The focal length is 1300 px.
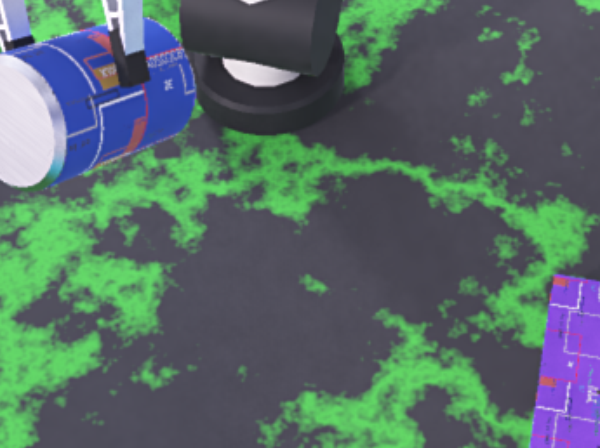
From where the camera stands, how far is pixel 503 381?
3.084 feet

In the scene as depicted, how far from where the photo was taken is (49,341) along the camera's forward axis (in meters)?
0.973

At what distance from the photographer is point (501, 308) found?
0.978 m

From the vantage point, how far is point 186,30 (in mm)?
1030

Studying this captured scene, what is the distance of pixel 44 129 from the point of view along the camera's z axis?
66.3 centimetres

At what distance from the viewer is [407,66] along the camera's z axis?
44.54 inches

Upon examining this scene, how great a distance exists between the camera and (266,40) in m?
1.014

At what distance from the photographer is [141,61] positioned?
27.16 inches
